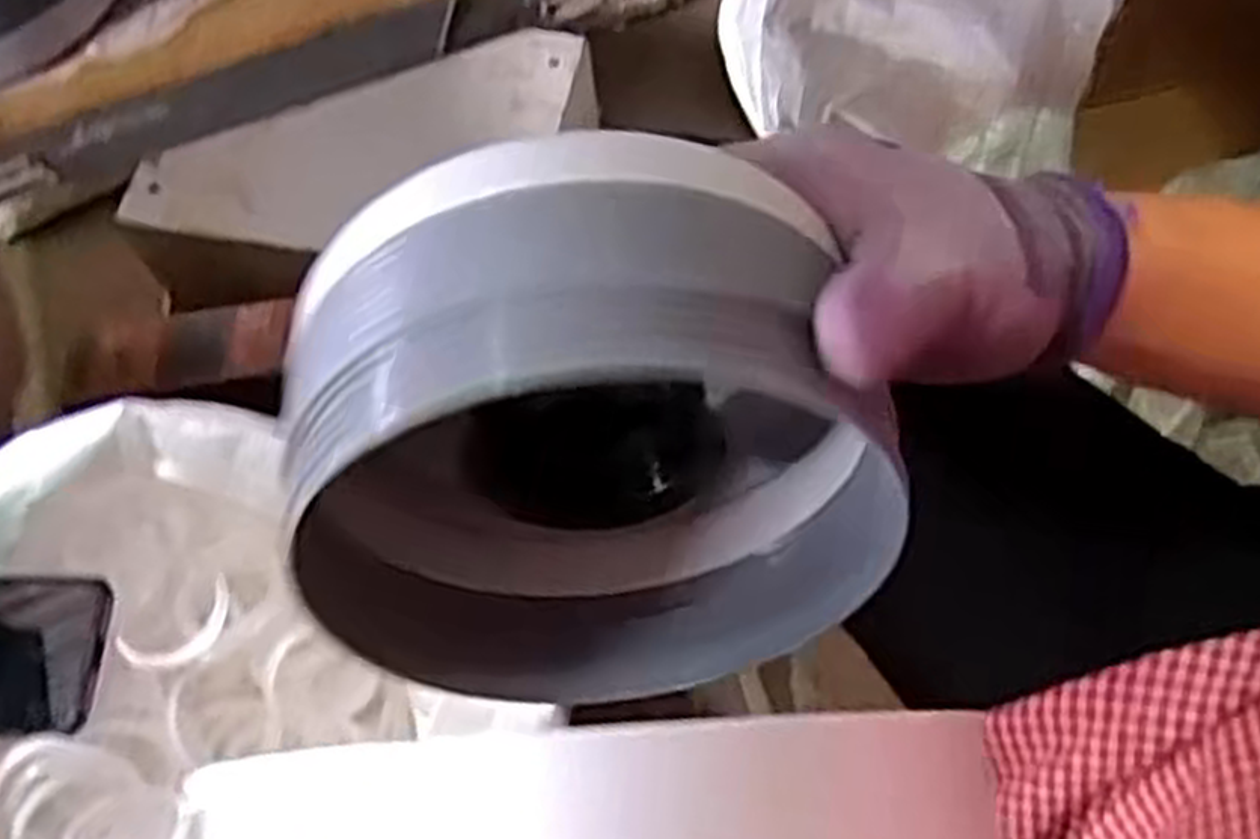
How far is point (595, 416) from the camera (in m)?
0.274
